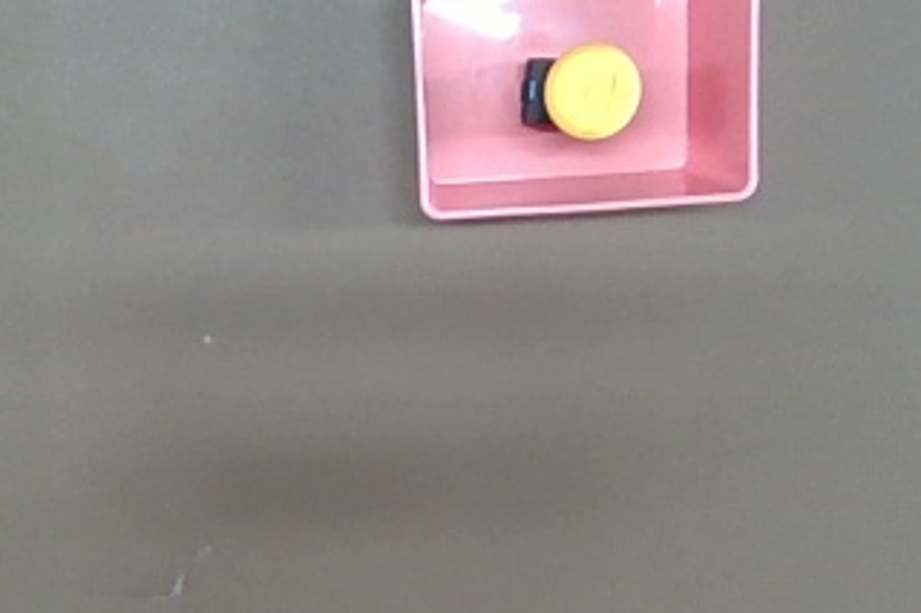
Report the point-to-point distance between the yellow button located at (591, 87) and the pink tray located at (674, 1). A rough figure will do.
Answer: About 11 cm.
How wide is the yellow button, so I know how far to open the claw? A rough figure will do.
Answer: About 4 cm.
